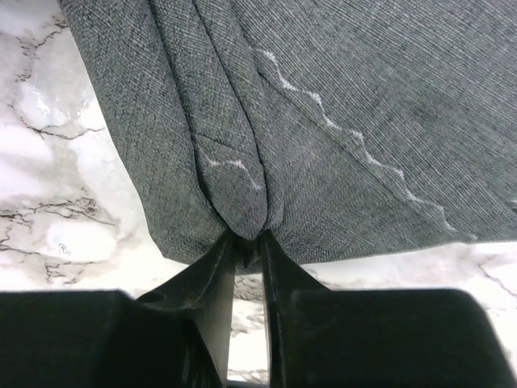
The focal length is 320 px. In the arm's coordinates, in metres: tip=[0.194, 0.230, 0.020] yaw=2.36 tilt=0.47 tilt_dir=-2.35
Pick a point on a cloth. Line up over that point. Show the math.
Cloth: pixel (345, 127)
Where the gripper would land: (247, 237)
Gap right in the picture ≈ 0.041 m
Gap up in the picture ≈ 0.051 m
Picture right, in the arm's axes = (cos(yaw), sin(yaw)) = (cos(2.36), sin(2.36)) = (-0.710, 0.704)
Picture up, in the arm's axes = (-sin(yaw), cos(yaw)) = (-0.704, -0.710)
Move = gap right * picture right + gap up * picture up = 0.041 * (-0.710, 0.704) + 0.051 * (-0.704, -0.710) = (-0.065, -0.007) m
Target = tip + move = (0.194, 0.230) + (-0.065, -0.007) = (0.129, 0.223) m
Distance to move = sqrt((-0.065)^2 + (-0.007)^2) = 0.065 m
Lined up to begin with (within 0.02 m)? 0.065 >= 0.02, so no
